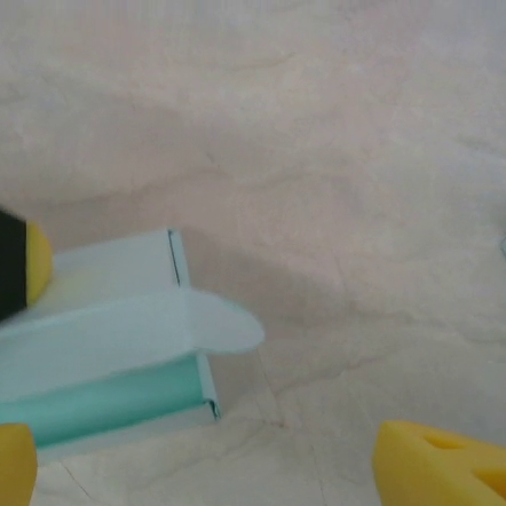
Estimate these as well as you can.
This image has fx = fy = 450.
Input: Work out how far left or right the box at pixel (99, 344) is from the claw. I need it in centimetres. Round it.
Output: Left: 3 cm
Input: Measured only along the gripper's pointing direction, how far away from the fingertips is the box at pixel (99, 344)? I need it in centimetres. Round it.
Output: 6 cm
